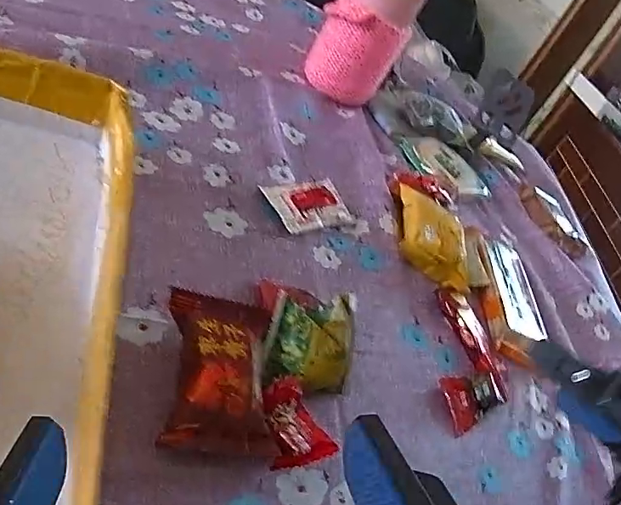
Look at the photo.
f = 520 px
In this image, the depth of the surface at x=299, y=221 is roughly 33.6 centimetres.
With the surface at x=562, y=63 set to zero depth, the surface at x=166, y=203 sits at -126.1 centimetres.
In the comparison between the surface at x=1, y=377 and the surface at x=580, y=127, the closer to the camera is the surface at x=1, y=377.
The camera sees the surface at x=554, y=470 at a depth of 32.0 centimetres.
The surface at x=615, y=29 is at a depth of 131.3 centimetres.
